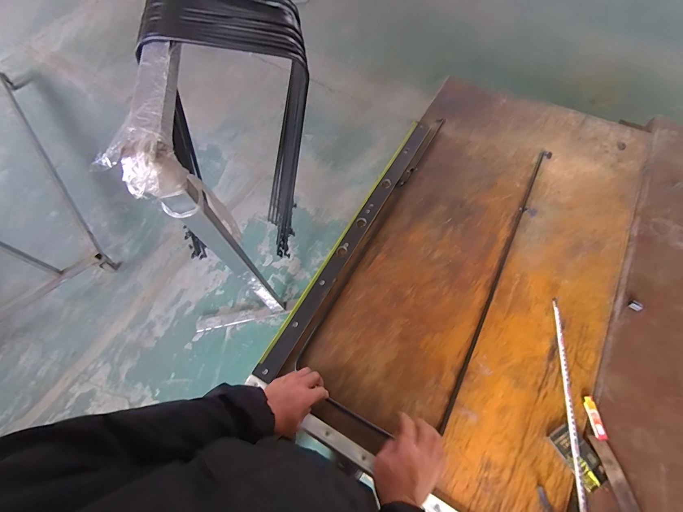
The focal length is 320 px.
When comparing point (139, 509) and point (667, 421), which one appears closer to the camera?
point (139, 509)

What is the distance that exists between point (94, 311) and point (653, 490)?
81.25 inches

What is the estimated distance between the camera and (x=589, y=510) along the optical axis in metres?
0.572

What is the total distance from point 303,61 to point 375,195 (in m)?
0.367

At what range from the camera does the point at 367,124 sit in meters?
2.113

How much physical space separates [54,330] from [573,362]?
2074 mm

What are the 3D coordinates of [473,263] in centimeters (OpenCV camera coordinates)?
(32.8, 1.8, 79.5)

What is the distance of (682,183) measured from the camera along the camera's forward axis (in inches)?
34.51

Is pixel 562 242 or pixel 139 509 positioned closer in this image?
pixel 139 509

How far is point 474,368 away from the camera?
69.1cm

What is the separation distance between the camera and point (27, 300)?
4.783 ft

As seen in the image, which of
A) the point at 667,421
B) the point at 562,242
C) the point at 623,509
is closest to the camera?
the point at 623,509

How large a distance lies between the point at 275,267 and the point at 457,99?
1.087 meters

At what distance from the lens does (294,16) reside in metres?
0.788

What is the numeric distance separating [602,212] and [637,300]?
0.249 m

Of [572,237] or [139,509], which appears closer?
[139,509]

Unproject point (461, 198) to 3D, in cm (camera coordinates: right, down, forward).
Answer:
(33.7, -16.2, 89.5)

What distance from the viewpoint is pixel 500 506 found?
1.912 feet

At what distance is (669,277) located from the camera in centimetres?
76.3

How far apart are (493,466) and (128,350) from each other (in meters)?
1.538

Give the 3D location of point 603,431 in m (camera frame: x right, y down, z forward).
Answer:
(0.505, 0.339, 0.615)

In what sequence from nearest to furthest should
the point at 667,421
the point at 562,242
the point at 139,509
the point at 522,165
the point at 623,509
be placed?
the point at 139,509
the point at 623,509
the point at 667,421
the point at 562,242
the point at 522,165

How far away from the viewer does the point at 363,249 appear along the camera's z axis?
0.829 metres
